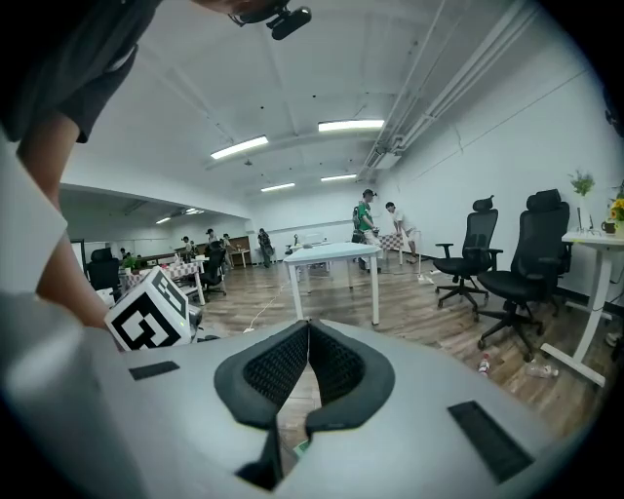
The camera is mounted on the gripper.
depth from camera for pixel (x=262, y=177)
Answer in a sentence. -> Pixel (x=262, y=177) is at a depth of 187.4 inches.
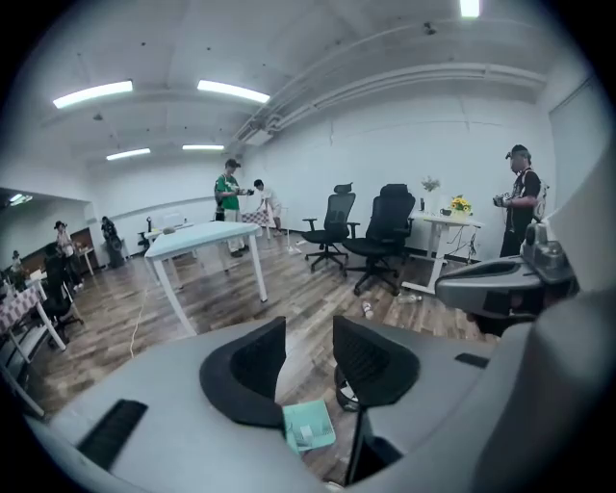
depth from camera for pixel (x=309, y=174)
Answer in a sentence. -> Pixel (x=309, y=174) is at a depth of 124.4 inches.
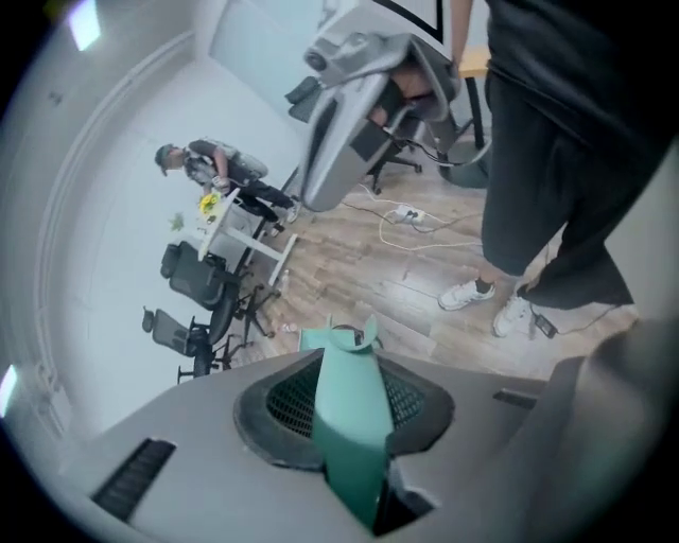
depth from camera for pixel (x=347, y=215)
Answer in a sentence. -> Pixel (x=347, y=215) is at a depth of 53.0 inches.
